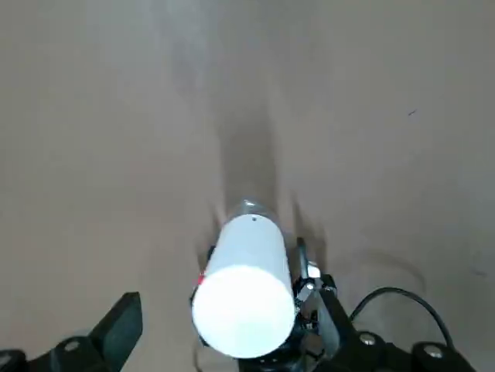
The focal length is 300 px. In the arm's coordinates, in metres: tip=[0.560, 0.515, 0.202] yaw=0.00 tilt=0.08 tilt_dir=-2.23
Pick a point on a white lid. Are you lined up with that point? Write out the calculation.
White lid: at (245, 295)
Going straight down, the gripper lands at: (233, 286)
Gap right in the image ~ 0.007 m
Gap up in the image ~ -0.006 m
Image right, in the arm's axes = (cos(yaw), sin(yaw)) = (cos(0.00), sin(0.00)) = (1.000, 0.000)
Image up, in the arm's axes = (-sin(yaw), cos(yaw)) = (0.000, 1.000)
Move = gap right * image right + gap up * image up = 0.007 * (1.000, 0.000) + (-0.006) * (0.000, 1.000) = (0.007, -0.006) m
Target = tip + move = (0.560, 0.515) + (0.007, -0.006) = (0.567, 0.509) m
Distance to move = sqrt(0.007**2 + (-0.006)**2) = 0.009 m
Lined up (within 0.02 m)? 0.009 < 0.02, so yes
